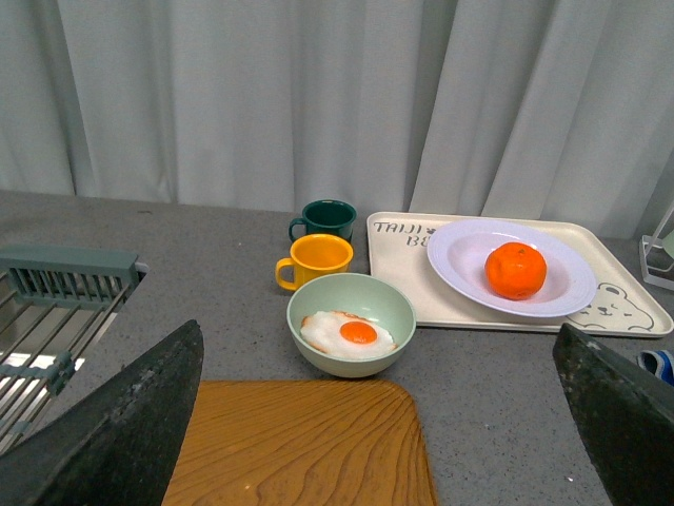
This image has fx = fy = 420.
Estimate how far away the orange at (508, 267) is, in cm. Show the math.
True span ≈ 7.3 cm
Opposite edges: (488, 257), (541, 284)
Apparent span = √((541 - 488)² + (284 - 257)²) = 59 px
Distance = focal length × true span / apparent span = 420 × 7.3 / 59 = 52.0 cm
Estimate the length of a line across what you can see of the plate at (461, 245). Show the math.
True span ≈ 22.7 cm
Opposite edges: (428, 244), (595, 291)
Apparent span = √((595 - 428)² + (291 - 244)²) = 173 px
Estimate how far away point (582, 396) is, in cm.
8.8
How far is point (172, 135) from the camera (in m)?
0.675
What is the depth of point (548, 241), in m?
0.649
